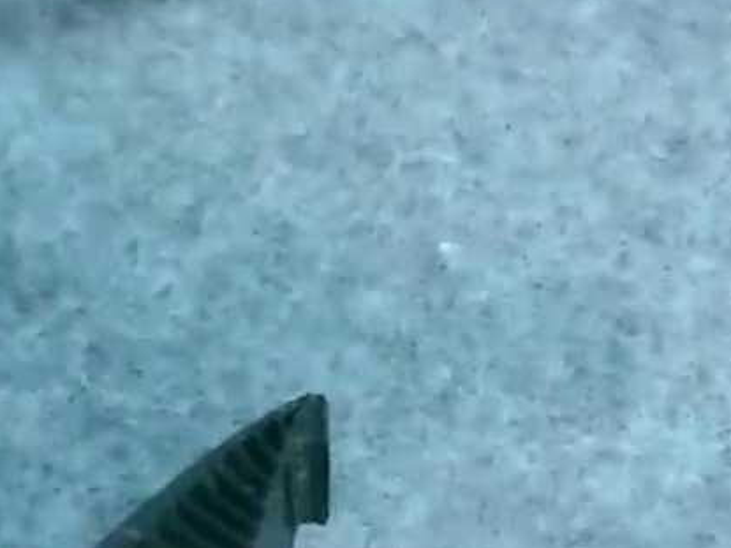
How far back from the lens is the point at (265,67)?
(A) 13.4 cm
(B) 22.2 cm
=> A
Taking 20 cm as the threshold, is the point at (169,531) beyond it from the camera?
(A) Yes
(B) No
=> B
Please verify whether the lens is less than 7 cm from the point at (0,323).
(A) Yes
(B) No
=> B
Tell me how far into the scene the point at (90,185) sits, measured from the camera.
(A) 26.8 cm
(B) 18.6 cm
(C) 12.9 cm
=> C
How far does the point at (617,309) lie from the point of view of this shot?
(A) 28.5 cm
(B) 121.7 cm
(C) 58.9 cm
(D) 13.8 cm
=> D
